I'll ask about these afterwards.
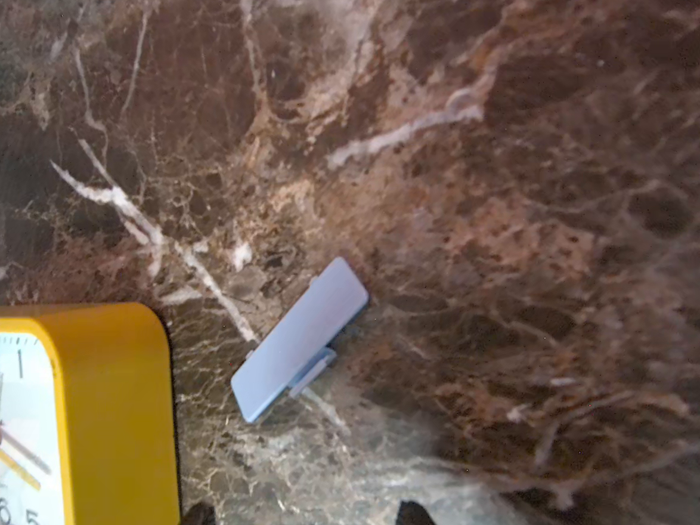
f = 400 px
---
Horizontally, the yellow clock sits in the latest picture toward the left.
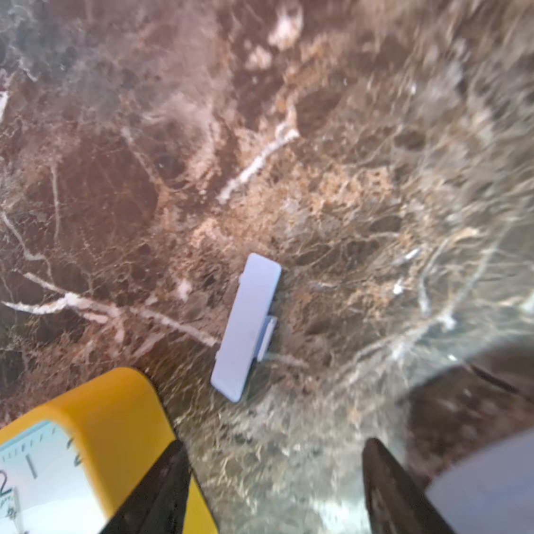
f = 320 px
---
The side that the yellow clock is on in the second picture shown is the left.
